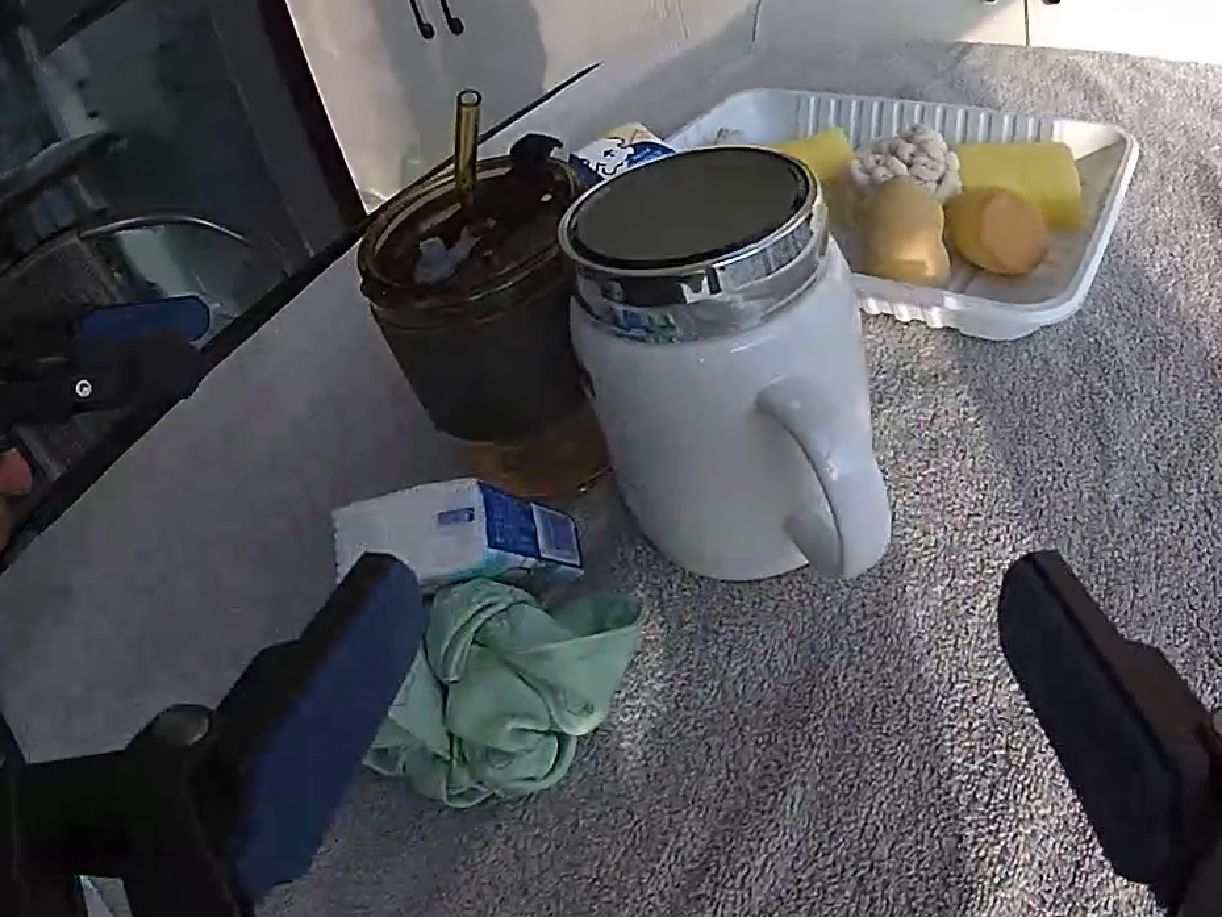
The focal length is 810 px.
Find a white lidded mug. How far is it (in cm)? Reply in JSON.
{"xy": [732, 380], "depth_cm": 21.2}
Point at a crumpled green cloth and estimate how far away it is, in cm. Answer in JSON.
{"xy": [500, 683], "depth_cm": 19.2}
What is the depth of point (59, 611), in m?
0.296
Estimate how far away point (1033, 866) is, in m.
0.162
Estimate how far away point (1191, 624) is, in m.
0.205
